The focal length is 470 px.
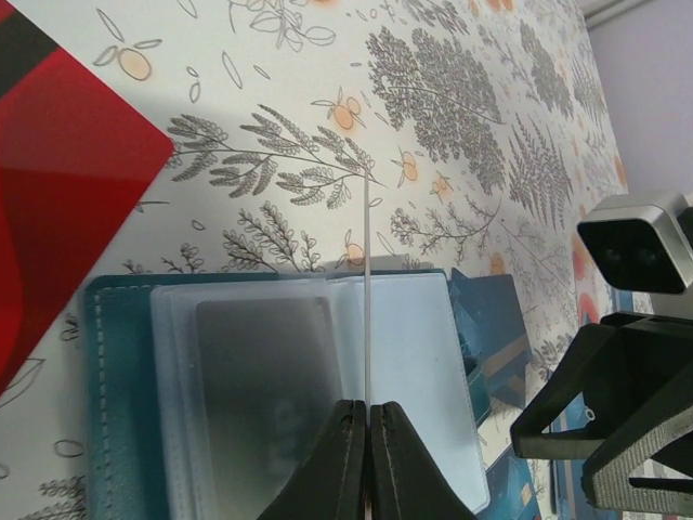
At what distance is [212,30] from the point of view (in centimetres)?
15.8

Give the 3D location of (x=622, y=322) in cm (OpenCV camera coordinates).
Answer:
(14.2, 3.2, 23.5)

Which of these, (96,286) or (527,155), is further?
(527,155)

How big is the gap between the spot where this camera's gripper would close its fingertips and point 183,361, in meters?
0.047

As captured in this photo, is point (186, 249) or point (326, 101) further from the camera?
point (326, 101)

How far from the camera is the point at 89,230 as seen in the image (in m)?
0.116

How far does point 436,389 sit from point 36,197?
0.145 meters

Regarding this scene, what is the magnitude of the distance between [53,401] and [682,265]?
0.715ft

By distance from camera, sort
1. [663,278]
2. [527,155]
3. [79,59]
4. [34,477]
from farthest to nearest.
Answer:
[527,155] → [663,278] → [79,59] → [34,477]

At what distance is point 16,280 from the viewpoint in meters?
0.103

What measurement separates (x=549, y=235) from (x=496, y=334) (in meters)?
0.142

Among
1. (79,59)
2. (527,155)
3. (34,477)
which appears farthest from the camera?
(527,155)

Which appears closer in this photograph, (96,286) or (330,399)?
(96,286)

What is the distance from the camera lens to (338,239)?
182 millimetres

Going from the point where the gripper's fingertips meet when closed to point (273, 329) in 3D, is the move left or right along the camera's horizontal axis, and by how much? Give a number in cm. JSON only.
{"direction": "left", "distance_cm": 2.5}

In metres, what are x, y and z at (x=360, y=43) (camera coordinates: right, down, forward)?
(0.007, -0.103, 0.222)

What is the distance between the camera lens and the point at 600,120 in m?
0.597

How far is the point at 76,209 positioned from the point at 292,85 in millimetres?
98

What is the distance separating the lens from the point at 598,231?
206 millimetres

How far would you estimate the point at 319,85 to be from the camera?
0.635 ft

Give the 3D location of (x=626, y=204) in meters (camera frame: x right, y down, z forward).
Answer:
(0.123, -0.024, 0.200)

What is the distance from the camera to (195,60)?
0.494 feet

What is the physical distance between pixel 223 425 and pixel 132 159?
0.243ft

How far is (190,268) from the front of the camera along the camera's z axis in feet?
0.440

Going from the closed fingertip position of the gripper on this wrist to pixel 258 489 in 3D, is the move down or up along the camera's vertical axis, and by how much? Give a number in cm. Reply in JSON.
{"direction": "down", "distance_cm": 2.3}

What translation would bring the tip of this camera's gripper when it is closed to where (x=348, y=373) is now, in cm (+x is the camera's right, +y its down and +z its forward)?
(-0.4, 0.3, 5.9)

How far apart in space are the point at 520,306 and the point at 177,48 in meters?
0.238
